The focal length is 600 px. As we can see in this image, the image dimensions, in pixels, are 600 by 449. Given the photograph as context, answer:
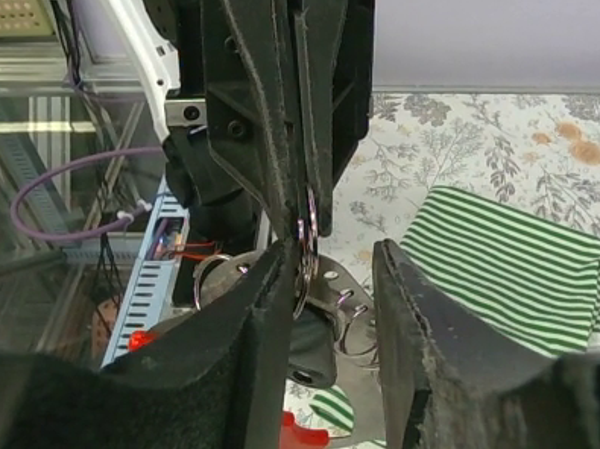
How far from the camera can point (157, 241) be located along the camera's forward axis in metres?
0.626

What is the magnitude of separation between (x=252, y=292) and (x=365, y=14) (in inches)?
5.23

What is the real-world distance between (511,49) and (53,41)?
66.4cm

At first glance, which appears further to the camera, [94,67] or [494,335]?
[94,67]

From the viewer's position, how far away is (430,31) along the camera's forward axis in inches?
30.15

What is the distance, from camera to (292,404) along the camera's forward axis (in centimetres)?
50.4

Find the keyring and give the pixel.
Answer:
(304, 238)

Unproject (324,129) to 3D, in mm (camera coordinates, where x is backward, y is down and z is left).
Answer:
(-162, -26, -7)

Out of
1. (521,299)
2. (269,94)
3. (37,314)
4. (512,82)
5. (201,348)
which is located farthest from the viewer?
(512,82)

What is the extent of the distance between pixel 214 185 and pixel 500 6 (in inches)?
18.21

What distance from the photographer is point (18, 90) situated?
0.832m

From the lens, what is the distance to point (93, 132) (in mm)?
793

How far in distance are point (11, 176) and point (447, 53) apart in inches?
22.91

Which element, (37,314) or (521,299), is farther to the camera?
(37,314)

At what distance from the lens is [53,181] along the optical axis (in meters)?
0.717

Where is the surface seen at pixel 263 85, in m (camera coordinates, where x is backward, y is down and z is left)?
(-0.164, -0.039, 0.010)

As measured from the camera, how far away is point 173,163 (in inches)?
20.69

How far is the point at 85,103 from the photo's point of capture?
2.718ft
